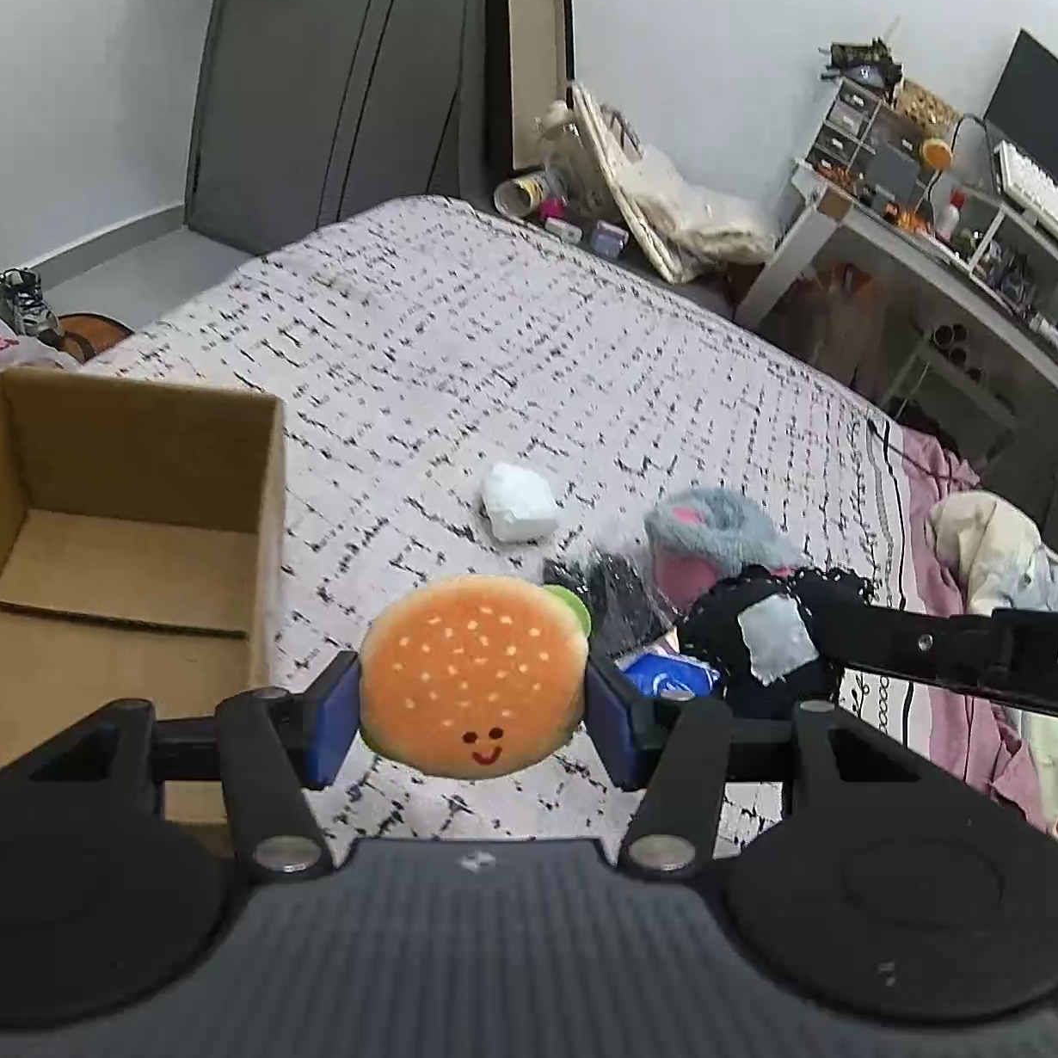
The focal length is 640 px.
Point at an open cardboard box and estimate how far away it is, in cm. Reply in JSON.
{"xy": [52, 543], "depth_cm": 28.4}
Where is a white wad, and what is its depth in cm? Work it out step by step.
Location: (519, 504)
Edges: (504, 463), (533, 541)
Span in pixels = sqrt((533 - 504)^2 + (541 - 463)^2) = 83 px
Actual span ≈ 5.1 cm
Distance = focal length * actual span / span in pixels = 640 * 5.1 / 83 = 39.3 cm
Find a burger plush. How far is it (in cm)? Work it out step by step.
Location: (474, 676)
Edges: (360, 663), (583, 690)
Span in pixels = sqrt((583 - 360)^2 + (690 - 663)^2) = 225 px
Actual span ≈ 4.8 cm
Distance = focal length * actual span / span in pixels = 640 * 4.8 / 225 = 13.7 cm
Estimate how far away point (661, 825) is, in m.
0.065
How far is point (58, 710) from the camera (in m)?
0.232
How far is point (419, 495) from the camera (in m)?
0.390
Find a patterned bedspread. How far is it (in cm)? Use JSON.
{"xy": [448, 371], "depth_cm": 48.3}
